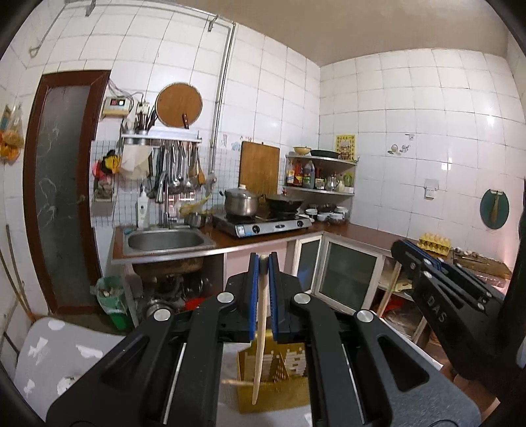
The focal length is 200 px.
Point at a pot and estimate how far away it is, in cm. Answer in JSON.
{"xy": [242, 200], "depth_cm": 131.7}
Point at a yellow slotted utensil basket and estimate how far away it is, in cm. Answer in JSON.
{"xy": [289, 361], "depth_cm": 29.3}
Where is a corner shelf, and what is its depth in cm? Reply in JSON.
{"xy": [323, 191], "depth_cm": 186.7}
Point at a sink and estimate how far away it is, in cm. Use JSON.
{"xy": [164, 241], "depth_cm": 105.6}
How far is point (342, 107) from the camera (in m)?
1.977
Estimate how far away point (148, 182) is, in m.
1.231
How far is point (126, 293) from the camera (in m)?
0.771
